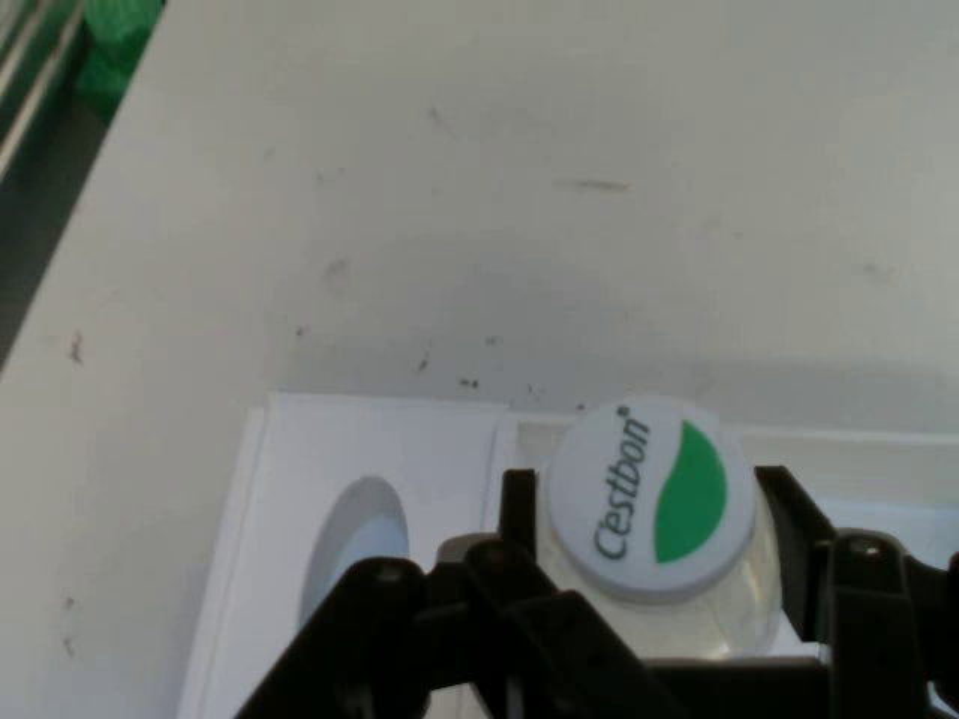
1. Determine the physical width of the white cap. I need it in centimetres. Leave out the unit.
3.5
